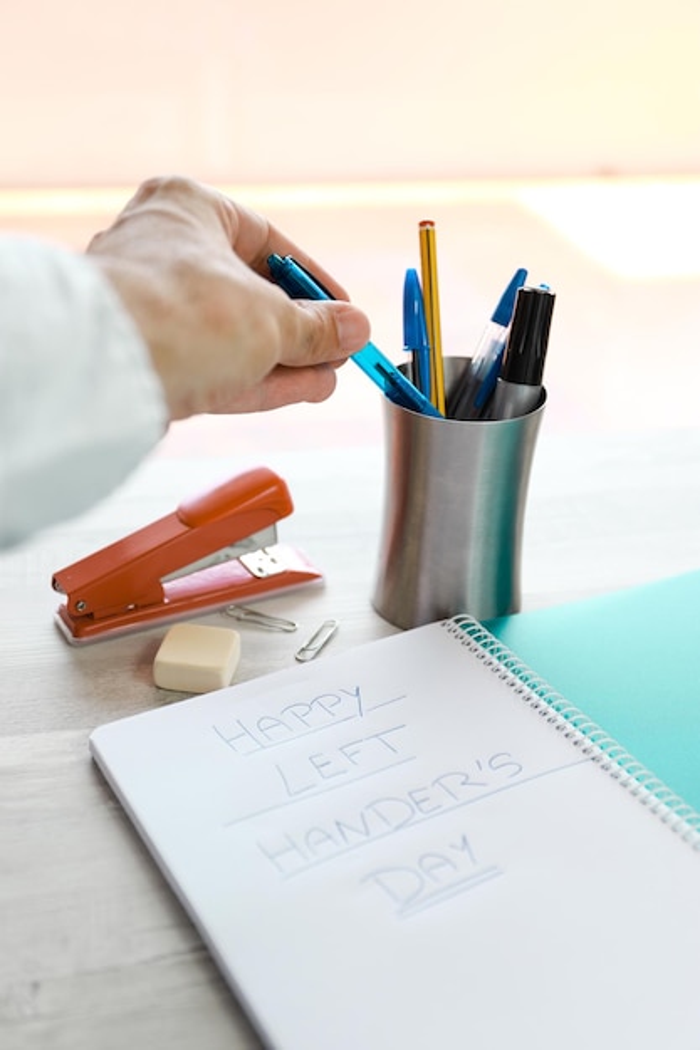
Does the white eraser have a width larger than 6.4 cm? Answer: no
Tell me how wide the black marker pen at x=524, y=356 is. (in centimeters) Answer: roughly 1.7 cm
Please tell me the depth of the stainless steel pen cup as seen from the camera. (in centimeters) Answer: roughly 87.2 cm
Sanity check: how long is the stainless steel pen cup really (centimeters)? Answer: roughly 11.8 cm
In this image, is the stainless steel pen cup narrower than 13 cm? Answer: yes
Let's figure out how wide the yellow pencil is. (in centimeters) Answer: roughly 0.6 cm
